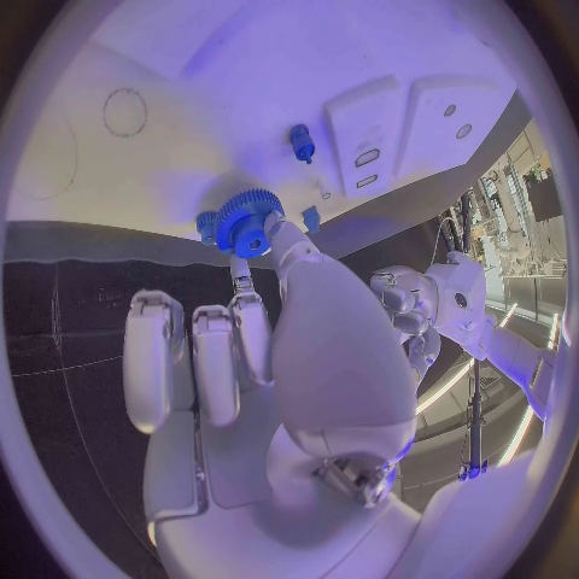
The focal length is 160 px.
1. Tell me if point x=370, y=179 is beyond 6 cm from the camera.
Yes.
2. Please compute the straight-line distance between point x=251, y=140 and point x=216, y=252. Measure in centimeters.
Somewhere around 15.6 cm.
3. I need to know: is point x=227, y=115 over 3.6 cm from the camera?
Yes.
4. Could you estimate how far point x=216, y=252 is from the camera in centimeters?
Depth: 21.7 cm.
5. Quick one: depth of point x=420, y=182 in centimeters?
It's 17.7 cm away.
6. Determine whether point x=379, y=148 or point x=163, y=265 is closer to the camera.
The closer one is point x=379, y=148.
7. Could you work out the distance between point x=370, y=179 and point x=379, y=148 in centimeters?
Around 4.1 cm, point to point.
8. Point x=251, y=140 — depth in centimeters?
8.5 cm.
